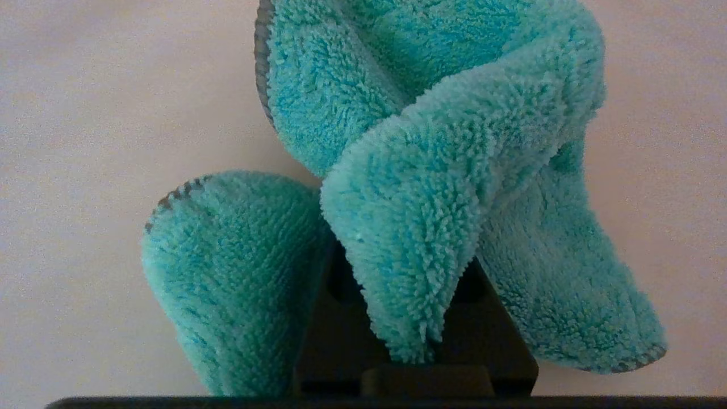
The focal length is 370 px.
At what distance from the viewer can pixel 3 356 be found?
11.6 centimetres

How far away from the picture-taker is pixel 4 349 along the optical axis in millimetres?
117
